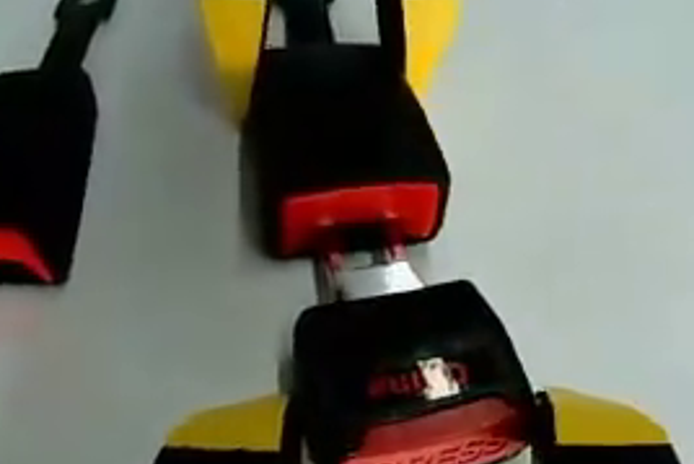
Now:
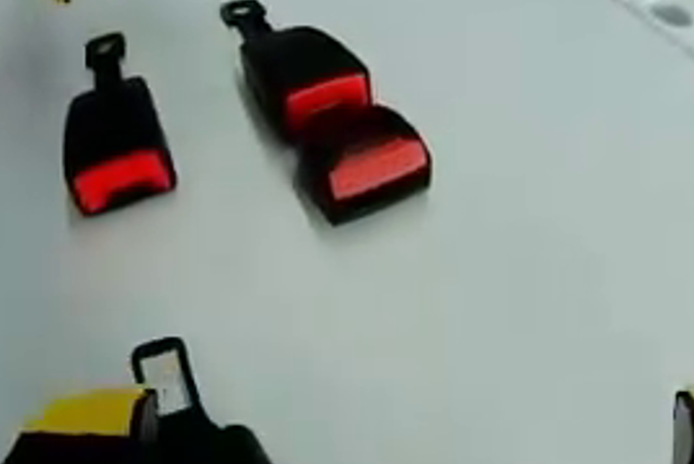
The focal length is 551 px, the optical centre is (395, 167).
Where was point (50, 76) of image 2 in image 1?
[15, 23]
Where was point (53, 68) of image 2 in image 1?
[24, 12]
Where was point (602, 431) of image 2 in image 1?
out of view
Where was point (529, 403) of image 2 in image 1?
out of view
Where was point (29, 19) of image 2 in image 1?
out of view
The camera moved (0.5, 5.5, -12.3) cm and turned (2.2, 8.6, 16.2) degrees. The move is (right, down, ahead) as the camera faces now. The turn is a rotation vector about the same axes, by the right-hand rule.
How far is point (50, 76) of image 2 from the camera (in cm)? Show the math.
In image 1: (15, 23)
Lens distortion: too large to triangulate
Depth by eye ≈ 30.2 cm
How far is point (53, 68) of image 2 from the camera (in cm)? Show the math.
In image 1: (24, 12)
Lens distortion: too large to triangulate
Depth by eye ≈ 30.8 cm
